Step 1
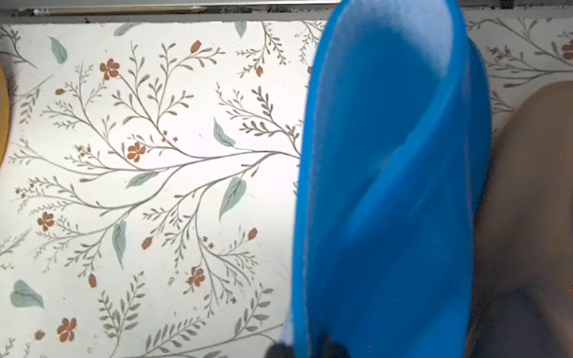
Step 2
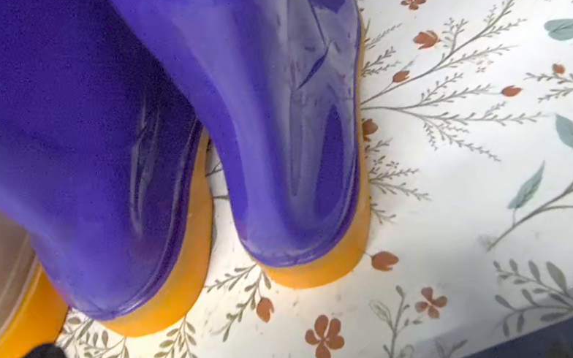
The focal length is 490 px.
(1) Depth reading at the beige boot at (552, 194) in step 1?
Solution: ~280 mm
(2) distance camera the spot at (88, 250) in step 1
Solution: ~406 mm
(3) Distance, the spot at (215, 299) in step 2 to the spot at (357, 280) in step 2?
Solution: ~68 mm
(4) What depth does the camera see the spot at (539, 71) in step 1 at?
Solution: ~336 mm
